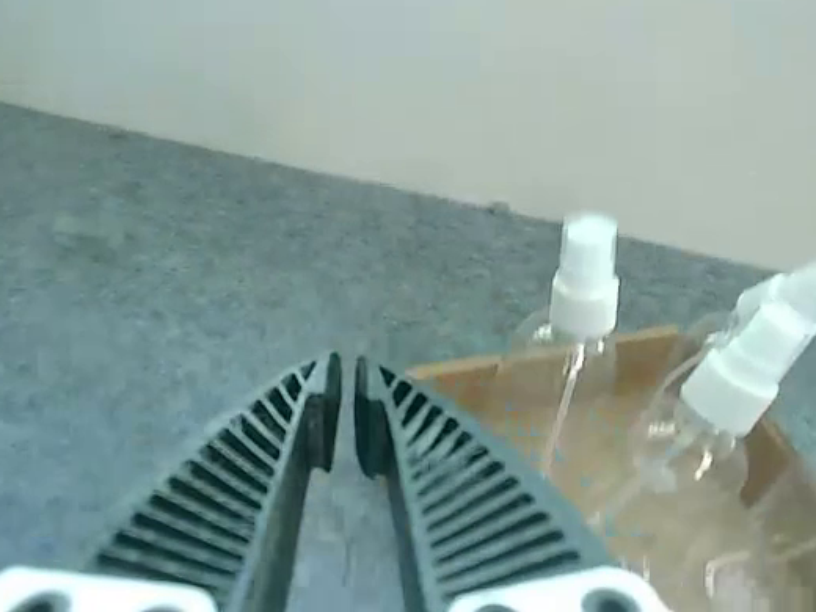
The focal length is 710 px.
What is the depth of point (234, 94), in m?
0.46
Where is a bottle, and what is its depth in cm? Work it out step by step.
Position in the image: (576, 322)
Edges: (524, 321), (615, 363)
Apparent size = √((615 − 524)² + (363 − 321)²) = 100 px
Actual size ≈ 3.6 cm
Distance = focal length × actual size ÷ apparent size = 710 × 3.6 ÷ 100 = 25.6 cm
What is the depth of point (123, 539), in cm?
7.8
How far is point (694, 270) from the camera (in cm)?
44.5
